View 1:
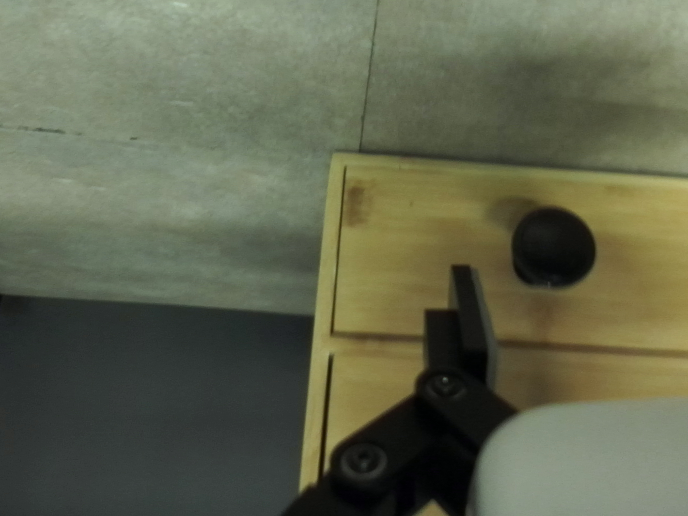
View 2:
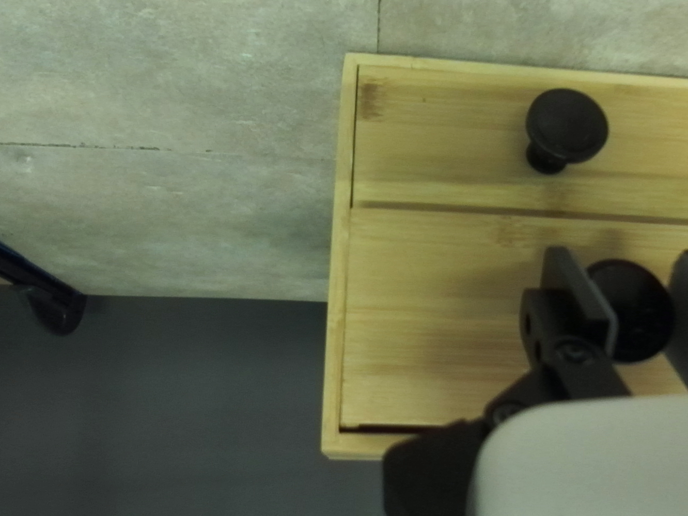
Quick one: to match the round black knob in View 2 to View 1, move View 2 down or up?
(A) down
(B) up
(A) down
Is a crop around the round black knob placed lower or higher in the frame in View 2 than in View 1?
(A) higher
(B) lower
(A) higher
